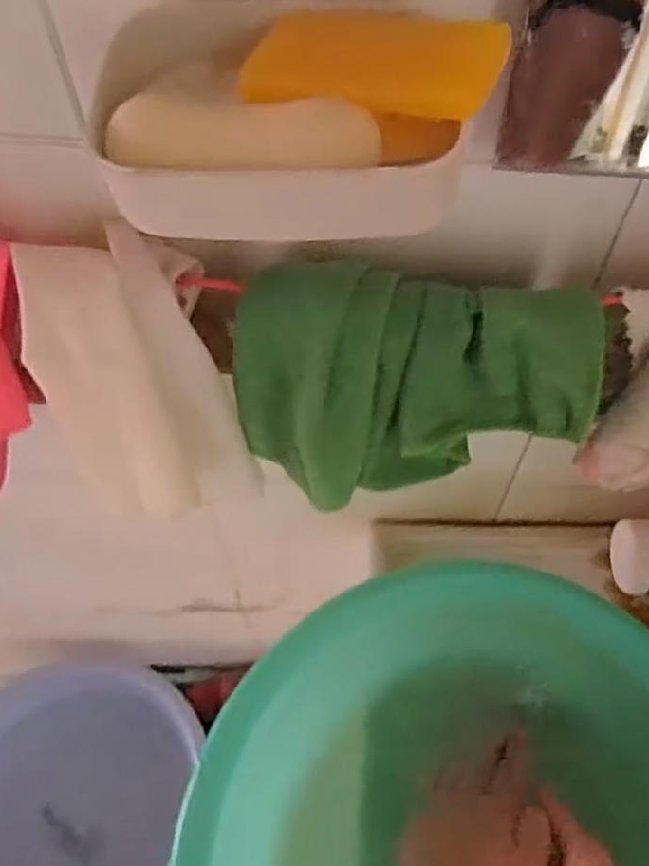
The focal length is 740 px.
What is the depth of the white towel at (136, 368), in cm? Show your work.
Endpoints: (108, 222), (196, 507)
True span ≈ 14.7 cm
Apparent span = √((196 - 108)² + (507 - 222)²) = 298 px
Distance from the camera = focal length × true span / apparent span = 740 × 14.7 / 298 = 36.5 cm
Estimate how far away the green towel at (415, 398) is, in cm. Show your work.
Endpoints: (231, 378), (606, 378)
True span ≈ 19.3 cm
Apparent span = 606 - 231 = 375 px
Distance from the camera = focal length × true span / apparent span = 740 × 19.3 / 375 = 38.1 cm
